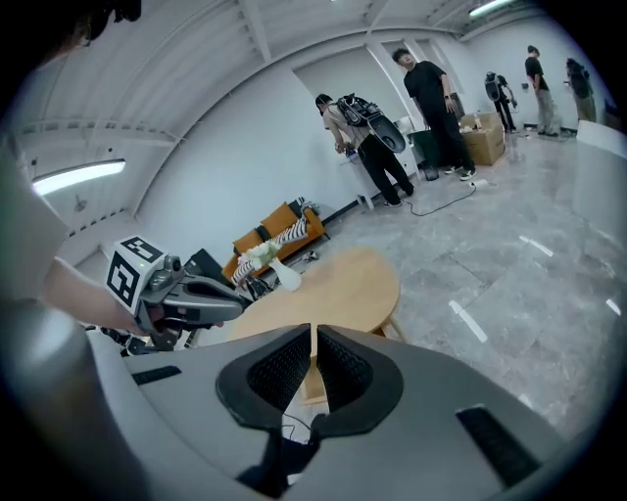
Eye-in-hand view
In this image, the depth of the point at (230, 270) is roughly 2.19 metres.
In this image, the depth of the point at (444, 184) is roughly 1.44 metres.
In this image, the depth of the point at (219, 242) is roughly 2.47 metres.
In this image, the depth of the point at (244, 188) is roughly 2.13 metres.
In this image, the depth of the point at (250, 343) is roughly 0.07 metres.
